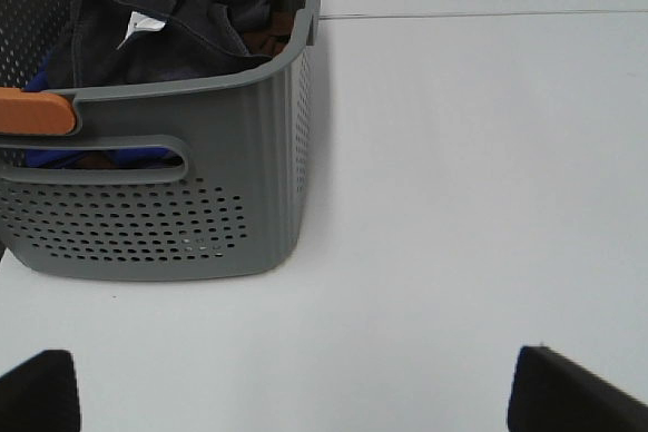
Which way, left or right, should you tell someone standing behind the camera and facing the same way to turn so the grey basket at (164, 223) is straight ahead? Left.
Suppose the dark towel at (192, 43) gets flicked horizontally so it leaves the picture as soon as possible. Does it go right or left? Left.
